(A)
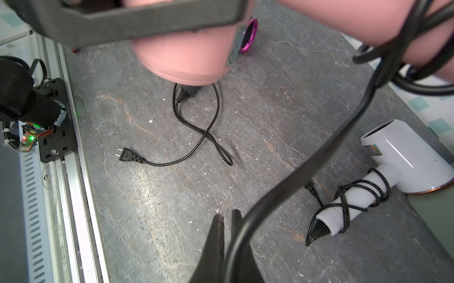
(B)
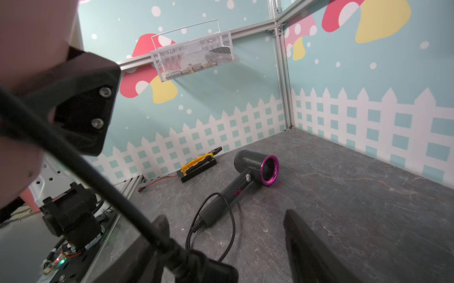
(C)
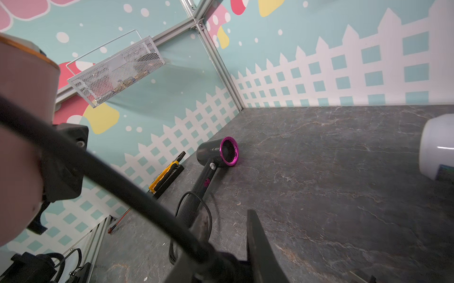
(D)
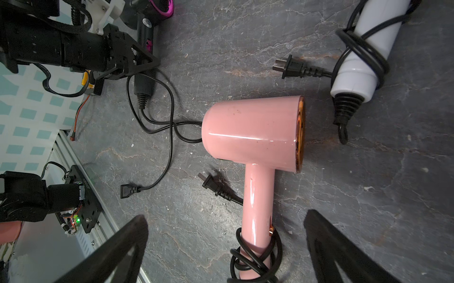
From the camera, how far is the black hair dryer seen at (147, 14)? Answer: 34.2cm
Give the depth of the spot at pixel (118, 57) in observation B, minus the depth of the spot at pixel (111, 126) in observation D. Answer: 15.9cm
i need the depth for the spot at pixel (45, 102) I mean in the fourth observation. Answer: 52.3cm
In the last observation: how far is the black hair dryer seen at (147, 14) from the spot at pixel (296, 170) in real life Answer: 40.8cm
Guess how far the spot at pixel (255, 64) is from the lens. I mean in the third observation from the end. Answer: 68.3cm
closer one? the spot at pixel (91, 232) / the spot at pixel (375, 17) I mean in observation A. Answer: the spot at pixel (375, 17)
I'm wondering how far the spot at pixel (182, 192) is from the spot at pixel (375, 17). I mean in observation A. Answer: 33.0cm
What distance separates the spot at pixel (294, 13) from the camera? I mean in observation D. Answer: 22.9cm
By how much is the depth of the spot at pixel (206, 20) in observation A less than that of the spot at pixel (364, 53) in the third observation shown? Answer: 27.0cm
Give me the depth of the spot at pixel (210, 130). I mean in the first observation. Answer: 35.9cm
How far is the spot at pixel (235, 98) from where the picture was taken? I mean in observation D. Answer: 25.6cm
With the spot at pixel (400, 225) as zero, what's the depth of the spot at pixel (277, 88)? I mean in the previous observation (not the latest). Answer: 39.7cm
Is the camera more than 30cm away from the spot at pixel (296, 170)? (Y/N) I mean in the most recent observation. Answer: N
